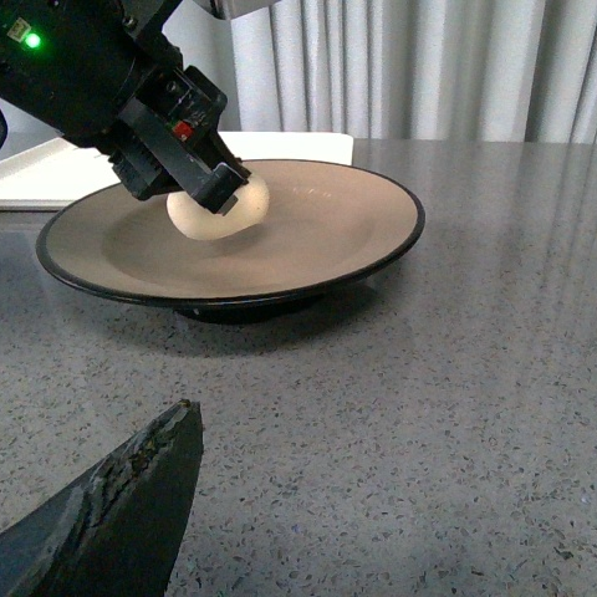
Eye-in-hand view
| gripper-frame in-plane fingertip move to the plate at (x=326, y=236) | 2.7 cm left / 6.1 cm down |
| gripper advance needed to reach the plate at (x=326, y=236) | 24.2 cm |
